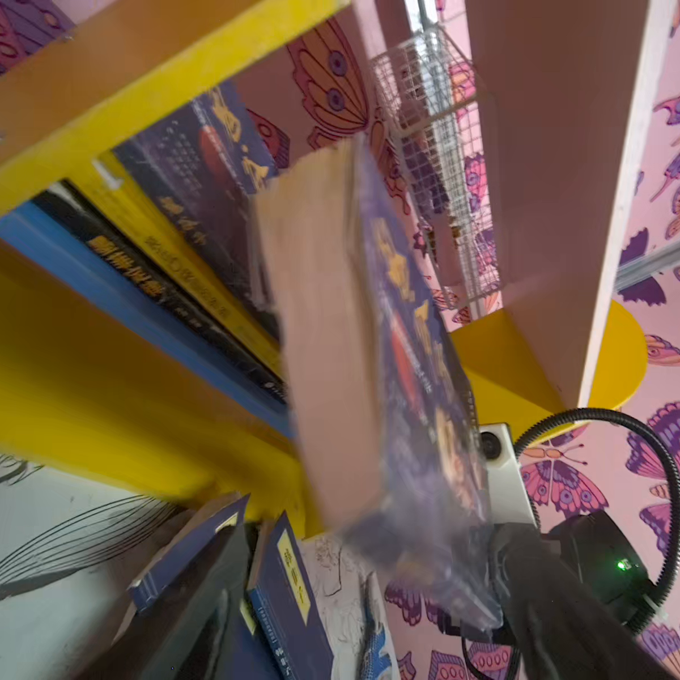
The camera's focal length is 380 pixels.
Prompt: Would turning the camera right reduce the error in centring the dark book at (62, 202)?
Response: no

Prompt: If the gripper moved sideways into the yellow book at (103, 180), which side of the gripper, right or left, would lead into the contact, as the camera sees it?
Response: left

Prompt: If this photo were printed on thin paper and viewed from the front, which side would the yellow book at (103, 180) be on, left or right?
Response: left

